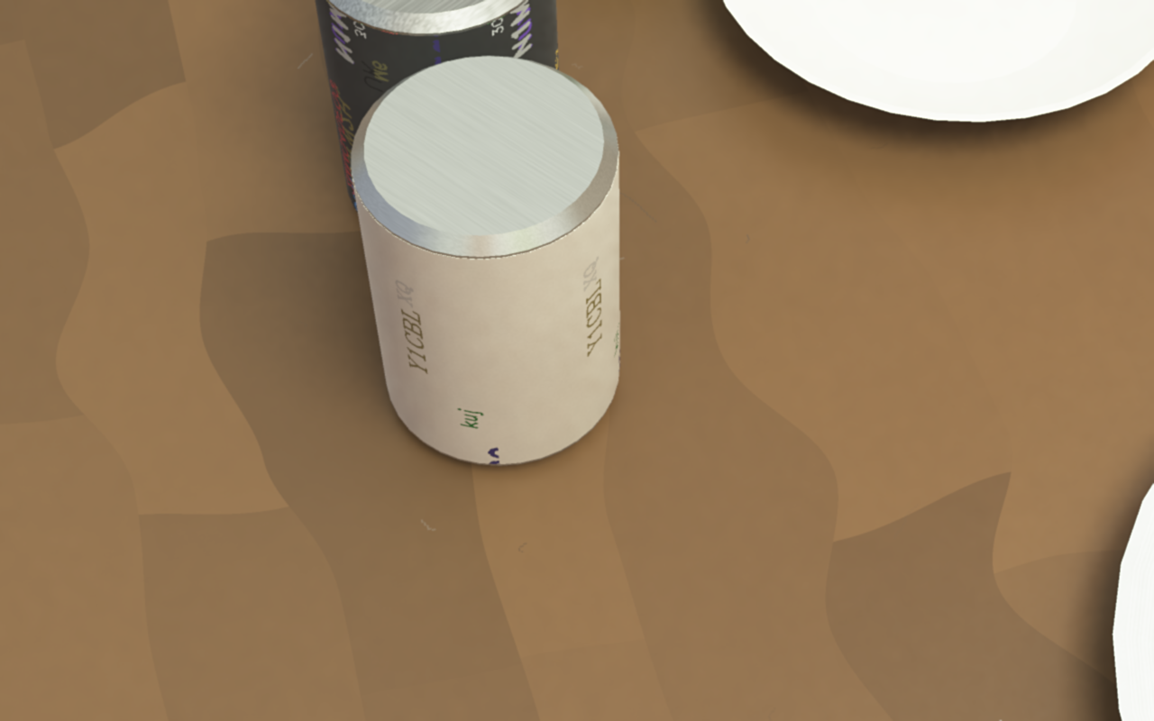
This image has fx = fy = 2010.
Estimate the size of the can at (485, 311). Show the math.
Physical span ≈ 12.6 cm
Edge pixels: (485, 56), (485, 464)
Apparent span = 464 − 56 = 408 px
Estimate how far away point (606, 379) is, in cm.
61.3
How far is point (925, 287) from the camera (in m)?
0.66
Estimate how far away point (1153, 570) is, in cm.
57.0
